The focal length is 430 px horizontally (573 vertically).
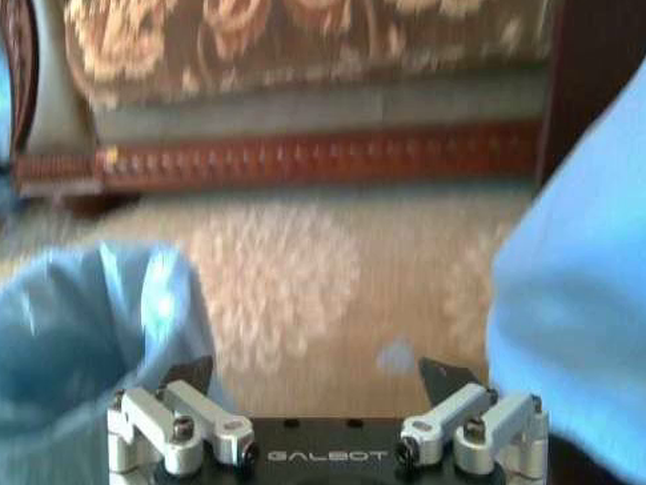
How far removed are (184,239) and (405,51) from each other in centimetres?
58.9

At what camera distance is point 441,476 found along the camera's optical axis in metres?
0.118

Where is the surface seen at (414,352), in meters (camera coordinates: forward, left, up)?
(0.700, -0.143, -0.129)

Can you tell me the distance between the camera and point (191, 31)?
31.30 inches

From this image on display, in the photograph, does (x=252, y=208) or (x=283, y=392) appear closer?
(x=283, y=392)

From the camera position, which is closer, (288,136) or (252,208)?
(288,136)

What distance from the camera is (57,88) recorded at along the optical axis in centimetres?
94.3

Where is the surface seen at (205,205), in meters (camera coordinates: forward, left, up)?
(1.110, 0.308, 0.072)

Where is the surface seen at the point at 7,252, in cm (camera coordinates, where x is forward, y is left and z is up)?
(103.7, 80.4, -1.9)

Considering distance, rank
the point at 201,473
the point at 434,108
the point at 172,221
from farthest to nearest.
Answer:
the point at 172,221 > the point at 434,108 > the point at 201,473

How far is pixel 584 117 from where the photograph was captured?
18.39 inches

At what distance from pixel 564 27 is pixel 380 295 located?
0.448 meters

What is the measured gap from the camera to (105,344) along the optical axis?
1.513 ft

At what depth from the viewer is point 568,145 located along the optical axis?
0.487 m

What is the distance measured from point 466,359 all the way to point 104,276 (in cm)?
51.8

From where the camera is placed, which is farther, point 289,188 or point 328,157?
point 289,188

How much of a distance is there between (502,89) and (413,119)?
0.556ft

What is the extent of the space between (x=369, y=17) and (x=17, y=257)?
94.1cm

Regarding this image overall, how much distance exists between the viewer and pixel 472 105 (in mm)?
873

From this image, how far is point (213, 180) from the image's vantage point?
38.94 inches

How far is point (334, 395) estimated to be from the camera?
25.77 inches

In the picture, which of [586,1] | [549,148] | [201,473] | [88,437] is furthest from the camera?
[549,148]

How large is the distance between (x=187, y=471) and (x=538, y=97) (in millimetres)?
898
